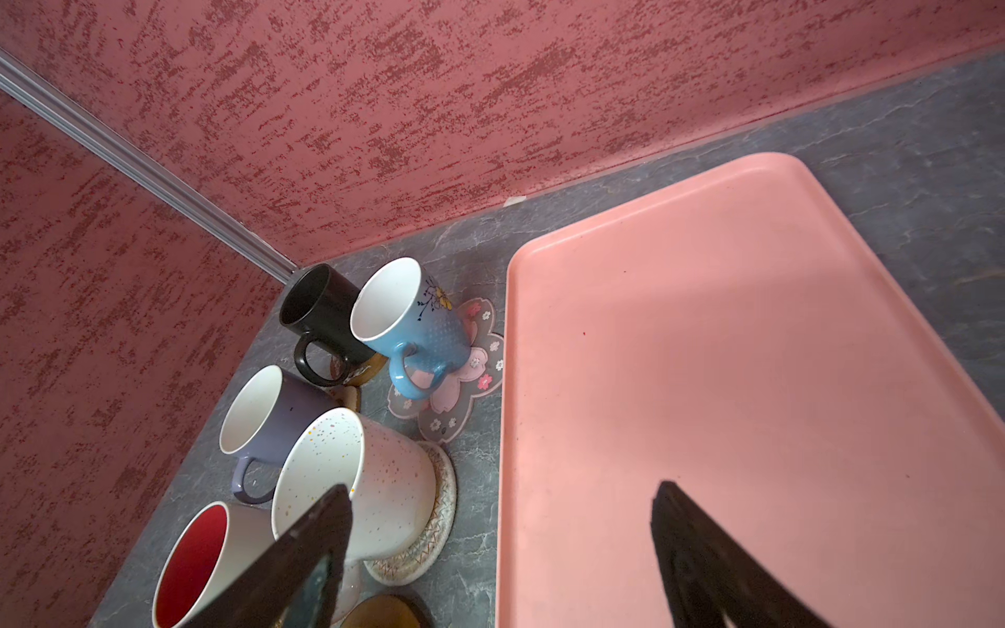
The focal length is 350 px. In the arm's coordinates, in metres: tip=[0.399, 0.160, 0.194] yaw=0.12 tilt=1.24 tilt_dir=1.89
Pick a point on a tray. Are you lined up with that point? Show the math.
Tray: at (724, 354)
Spot straight below the gripper: (645, 574)
Offset right in the picture ≈ 0.088 m
Offset up in the picture ≈ 0.113 m
Picture right, in the arm's axes = (cos(yaw), sin(yaw)) = (cos(0.12), sin(0.12)) = (0.993, 0.120)
Picture up, in the arm's axes = (-sin(yaw), cos(yaw)) = (-0.120, 0.993)
Move = offset right × picture right + offset up × picture up = 0.088 × (0.993, 0.120) + 0.113 × (-0.120, 0.993) = (0.074, 0.123) m
New position = tip + move = (0.399, 0.160) + (0.074, 0.123) = (0.473, 0.283) m
Distance to move = √(0.074² + 0.123²) = 0.144 m
Lined up (within 0.02 m)? 0.144 ≥ 0.02, so no
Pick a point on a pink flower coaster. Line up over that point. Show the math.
Pink flower coaster: at (441, 413)
Spot straight below the gripper: (645, 574)
Offset right in the picture ≈ -0.159 m
Offset up in the picture ≈ 0.133 m
Picture right, in the arm's axes = (cos(yaw), sin(yaw)) = (cos(0.12), sin(0.12)) = (0.993, 0.120)
Picture up, in the arm's axes = (-sin(yaw), cos(yaw)) = (-0.120, 0.993)
Move = offset right × picture right + offset up × picture up = -0.159 × (0.993, 0.120) + 0.133 × (-0.120, 0.993) = (-0.174, 0.113) m
New position = tip + move = (0.399, 0.160) + (-0.174, 0.113) = (0.225, 0.273) m
Distance to move = √((-0.174)² + 0.113²) = 0.207 m
Lined up to begin with (within 0.02 m)? 0.207 ≥ 0.02, so no
